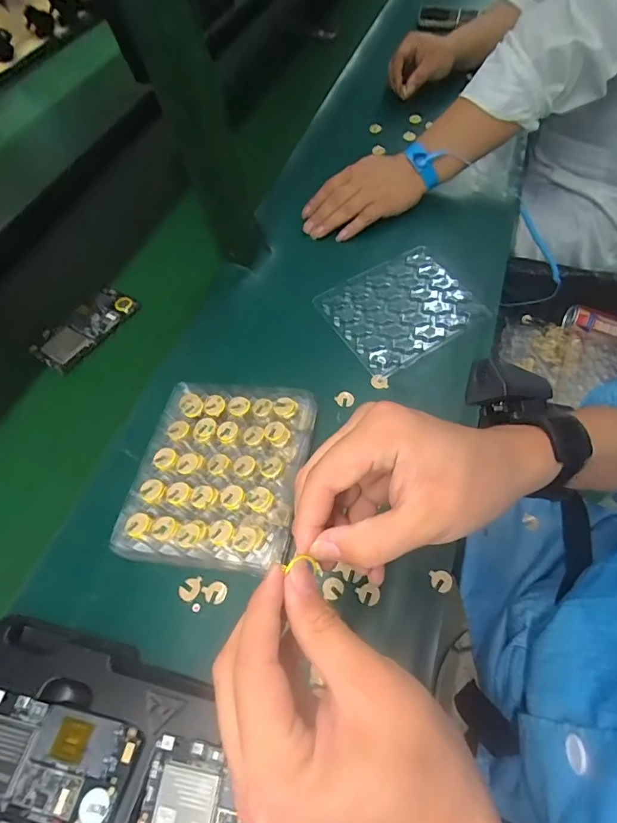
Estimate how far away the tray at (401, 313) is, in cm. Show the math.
Endpoints: (343, 343), (451, 273)
Actual span: about 15.4 cm
Span in the image = sqrt((451 - 343)^2 + (343 - 273)^2) = 129 px
Focal length: about 450 px
Depth = focal length * actual span / span in the image = 450 * 15.4 / 129 = 53.7 cm
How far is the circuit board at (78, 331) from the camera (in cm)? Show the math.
Endpoints: (43, 363), (124, 293)
Actual span: about 13.0 cm
Span in the image = sqrt((124 - 43)^2 + (363 - 293)^2) = 107 px
Depth = focal length * actual span / span in the image = 450 * 13.0 / 107 = 54.7 cm
